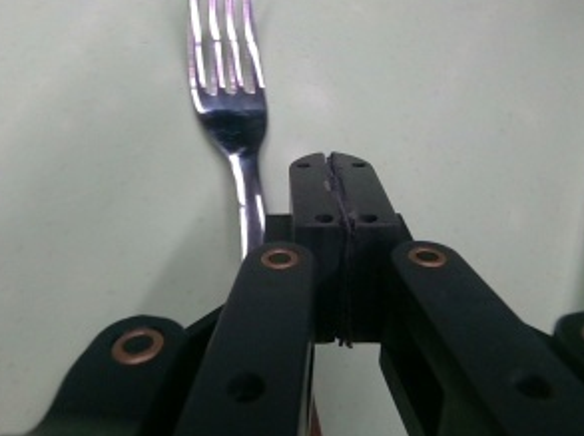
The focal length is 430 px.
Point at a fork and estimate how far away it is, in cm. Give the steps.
Position in the image: (230, 120)
Endpoints: (198, 117), (265, 107)
Apparent size = √((265 - 198)² + (117 - 107)²) = 68 px
True size ≈ 2.3 cm
Distance = focal length · true size / apparent size = 430 · 2.3 / 68 = 14.5 cm
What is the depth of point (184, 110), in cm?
14.2
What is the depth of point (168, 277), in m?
0.124
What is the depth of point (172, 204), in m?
0.131
